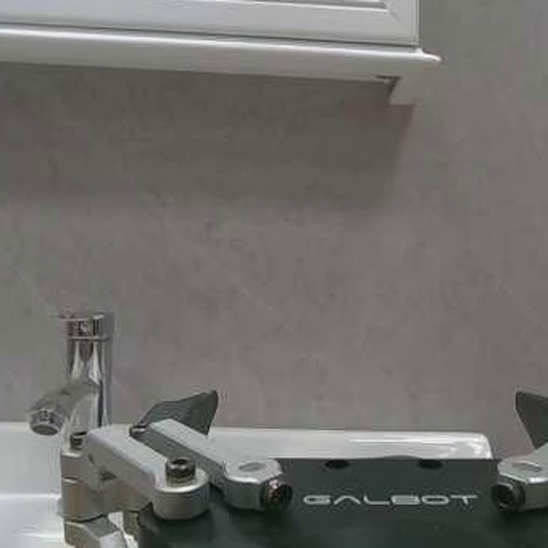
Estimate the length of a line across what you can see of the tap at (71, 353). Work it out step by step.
Actual size ≈ 10.6 cm
Edges: (68, 425), (73, 313)
Size in pixels = √((73 − 68)² + (425 − 313)²) = 112 px
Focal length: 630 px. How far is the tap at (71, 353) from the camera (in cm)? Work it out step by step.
Distance from the camera = focal length × actual size ÷ size in pixels = 630 × 10.6 ÷ 112 = 59.6 cm
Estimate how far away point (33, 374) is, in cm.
66.1
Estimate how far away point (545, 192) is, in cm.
70.8
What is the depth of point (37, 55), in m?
0.596
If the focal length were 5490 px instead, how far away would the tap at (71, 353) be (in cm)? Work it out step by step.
Distance from the camera = focal length × actual size ÷ size in pixels = 5490 × 10.6 ÷ 112 = 519.6 cm
